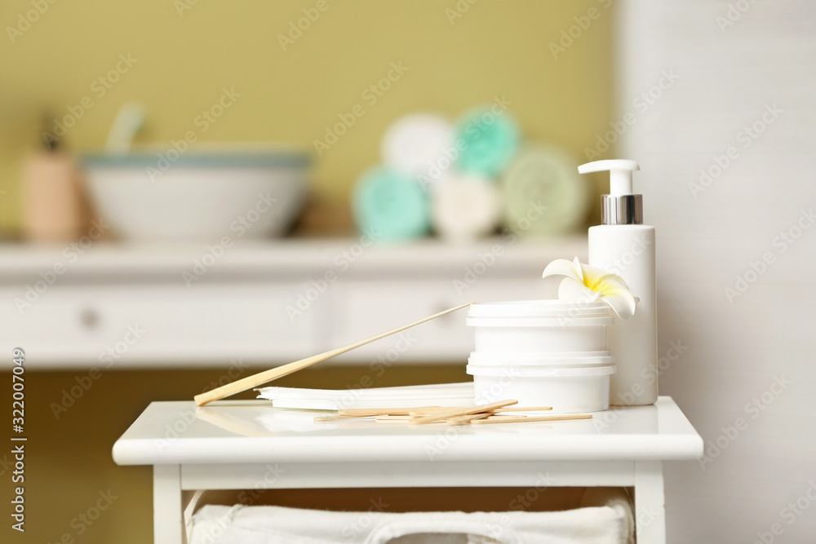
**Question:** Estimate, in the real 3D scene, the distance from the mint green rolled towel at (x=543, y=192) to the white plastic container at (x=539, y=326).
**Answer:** Around 54.8 centimeters.

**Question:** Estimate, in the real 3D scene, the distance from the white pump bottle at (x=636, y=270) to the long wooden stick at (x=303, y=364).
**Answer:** Around 27.4 centimeters.

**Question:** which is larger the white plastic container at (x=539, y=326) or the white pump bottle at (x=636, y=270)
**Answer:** The white pump bottle, at its longest.

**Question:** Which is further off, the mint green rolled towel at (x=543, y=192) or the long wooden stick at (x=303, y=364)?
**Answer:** The mint green rolled towel is more distant.

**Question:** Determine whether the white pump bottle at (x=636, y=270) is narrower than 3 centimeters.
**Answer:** No

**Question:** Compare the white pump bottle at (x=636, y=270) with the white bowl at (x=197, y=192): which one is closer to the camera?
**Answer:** It's the white pump bottle.

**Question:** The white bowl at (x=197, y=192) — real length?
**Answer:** Probably 24.0 centimeters.

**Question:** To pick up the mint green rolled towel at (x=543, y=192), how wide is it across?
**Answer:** Somewhere near 10.6 centimeters.

